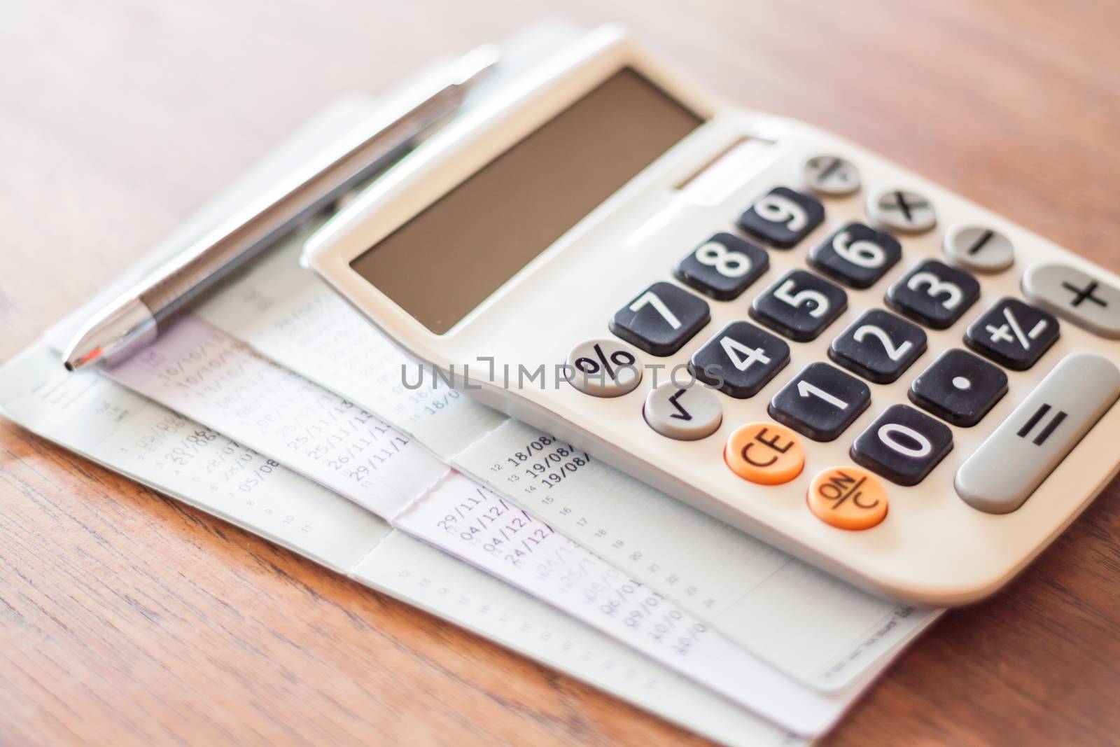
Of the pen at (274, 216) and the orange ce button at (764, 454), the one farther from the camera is the pen.
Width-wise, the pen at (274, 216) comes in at 0.8 cm.
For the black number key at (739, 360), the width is 1.4 cm.
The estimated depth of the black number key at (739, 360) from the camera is 30.2 cm.
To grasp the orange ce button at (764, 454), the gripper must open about 1.4 cm.
